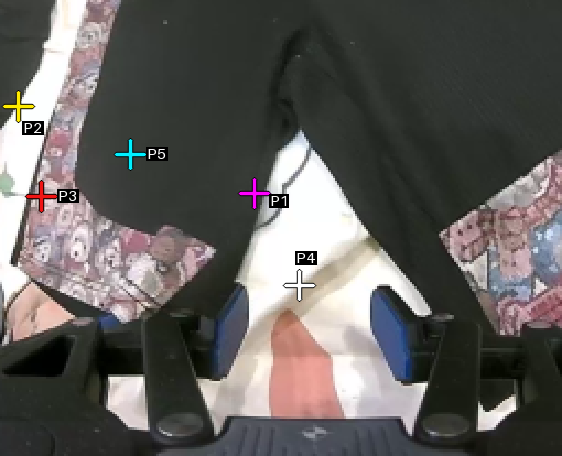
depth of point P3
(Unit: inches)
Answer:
17.7 inches from the camera.
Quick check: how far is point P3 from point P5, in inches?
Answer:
It comes to 6.4 inches.
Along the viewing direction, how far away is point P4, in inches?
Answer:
About 8.9 inches.
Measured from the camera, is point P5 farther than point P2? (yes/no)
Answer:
no
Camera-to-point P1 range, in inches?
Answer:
Roughly 10.8 inches from the viewpoint.
